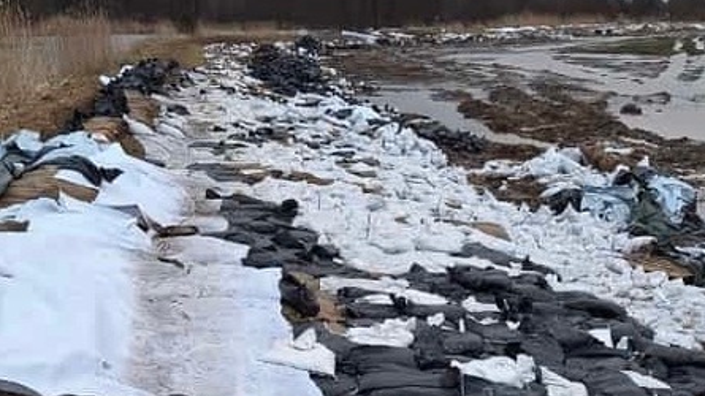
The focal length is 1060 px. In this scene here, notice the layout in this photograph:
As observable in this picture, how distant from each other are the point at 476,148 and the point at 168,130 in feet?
14.5

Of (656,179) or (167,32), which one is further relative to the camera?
(167,32)

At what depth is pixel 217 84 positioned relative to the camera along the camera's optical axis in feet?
72.8

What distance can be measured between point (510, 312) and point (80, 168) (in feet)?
10.5

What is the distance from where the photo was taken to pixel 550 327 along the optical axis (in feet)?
19.0

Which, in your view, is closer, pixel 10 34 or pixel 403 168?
pixel 403 168

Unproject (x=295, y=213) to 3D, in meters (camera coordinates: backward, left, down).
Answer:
(-8.15, 0.43, 0.11)

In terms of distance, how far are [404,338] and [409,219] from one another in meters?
3.30

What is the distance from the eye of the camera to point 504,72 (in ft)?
108

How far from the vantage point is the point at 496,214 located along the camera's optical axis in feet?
30.8

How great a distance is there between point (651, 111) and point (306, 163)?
35.8 feet

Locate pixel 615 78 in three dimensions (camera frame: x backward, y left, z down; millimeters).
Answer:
(-29290, -7404, -3371)

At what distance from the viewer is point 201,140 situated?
12865 millimetres

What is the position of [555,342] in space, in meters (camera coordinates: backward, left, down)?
(-5.51, -1.06, 0.76)

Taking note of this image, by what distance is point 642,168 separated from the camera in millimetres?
11052

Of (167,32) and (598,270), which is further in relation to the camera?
(167,32)

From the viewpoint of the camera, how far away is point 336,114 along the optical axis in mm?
17201

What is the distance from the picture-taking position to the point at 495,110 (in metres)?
20.7

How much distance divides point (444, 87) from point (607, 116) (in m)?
9.04

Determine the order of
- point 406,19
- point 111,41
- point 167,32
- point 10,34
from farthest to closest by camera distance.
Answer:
point 406,19, point 167,32, point 111,41, point 10,34

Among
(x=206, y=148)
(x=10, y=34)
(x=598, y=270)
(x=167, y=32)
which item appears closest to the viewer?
(x=598, y=270)

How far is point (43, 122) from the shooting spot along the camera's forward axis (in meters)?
12.1

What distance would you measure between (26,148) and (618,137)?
10313 millimetres
